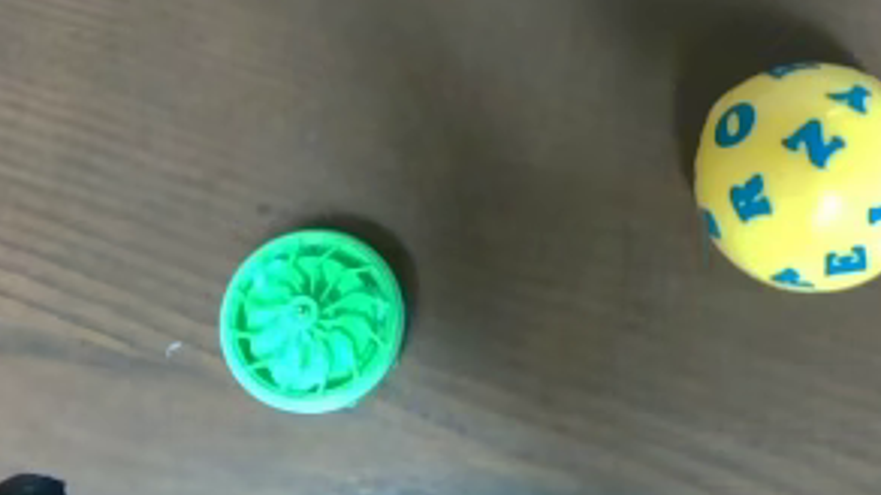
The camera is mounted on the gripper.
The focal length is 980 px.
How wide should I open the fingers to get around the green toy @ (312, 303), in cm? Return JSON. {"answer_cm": 5}
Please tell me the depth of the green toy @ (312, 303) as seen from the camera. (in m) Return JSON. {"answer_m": 0.28}
